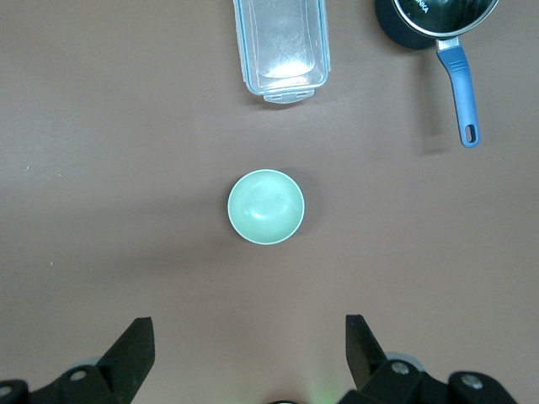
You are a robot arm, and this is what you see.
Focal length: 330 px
The green bowl is at a depth of 24.3 inches.
The width across the green bowl works out to 5.5 inches.
